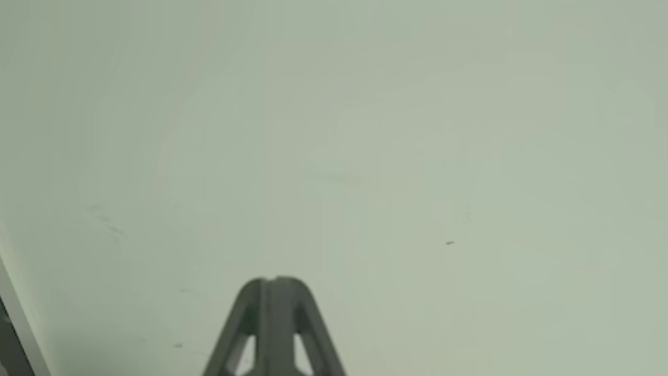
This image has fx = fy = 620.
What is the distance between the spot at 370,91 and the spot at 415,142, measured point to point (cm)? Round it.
Close to 6cm.

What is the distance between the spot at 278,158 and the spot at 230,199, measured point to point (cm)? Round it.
Close to 6cm.

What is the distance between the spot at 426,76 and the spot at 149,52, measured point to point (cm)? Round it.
Close to 22cm.

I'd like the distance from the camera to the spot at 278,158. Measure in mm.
528mm or so.

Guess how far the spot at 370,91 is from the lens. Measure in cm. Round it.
The depth is 50cm.

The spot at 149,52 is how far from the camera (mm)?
That's 500mm.

